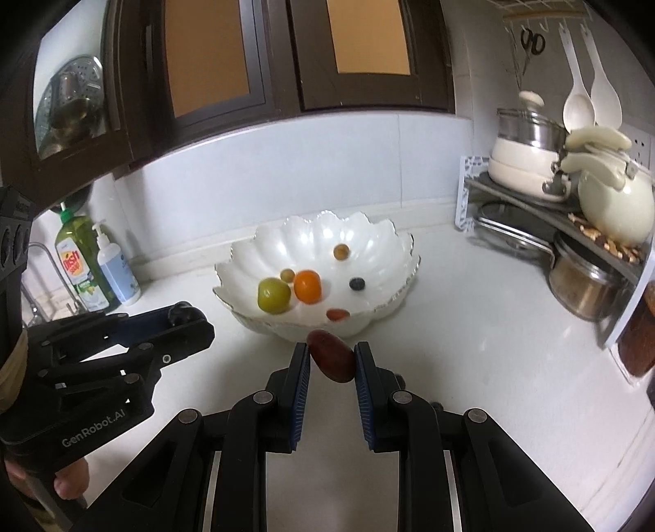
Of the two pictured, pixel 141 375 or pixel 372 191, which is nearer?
pixel 141 375

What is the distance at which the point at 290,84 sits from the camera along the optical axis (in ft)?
1.253

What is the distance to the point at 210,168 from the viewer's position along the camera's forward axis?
0.394 meters

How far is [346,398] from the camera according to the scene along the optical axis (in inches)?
9.28

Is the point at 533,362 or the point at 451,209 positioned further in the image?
the point at 451,209

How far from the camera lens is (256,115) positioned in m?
0.460

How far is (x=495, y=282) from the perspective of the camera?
35.2cm

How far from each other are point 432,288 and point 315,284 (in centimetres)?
17.5

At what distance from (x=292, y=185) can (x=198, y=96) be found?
35.2cm

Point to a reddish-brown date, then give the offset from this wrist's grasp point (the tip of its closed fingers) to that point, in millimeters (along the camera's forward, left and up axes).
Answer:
[333, 361], offset (-16, 0, -1)

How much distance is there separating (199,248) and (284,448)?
497mm

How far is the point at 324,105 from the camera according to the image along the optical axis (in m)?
0.417

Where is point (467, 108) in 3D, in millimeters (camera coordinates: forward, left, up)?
(404, -305, 386)

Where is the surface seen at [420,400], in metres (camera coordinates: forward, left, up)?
(0.075, -0.030, -0.040)

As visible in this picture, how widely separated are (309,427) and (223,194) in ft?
1.368

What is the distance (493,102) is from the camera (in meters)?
0.373

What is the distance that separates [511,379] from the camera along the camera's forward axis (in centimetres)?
21.4

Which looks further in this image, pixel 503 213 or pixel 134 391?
pixel 503 213
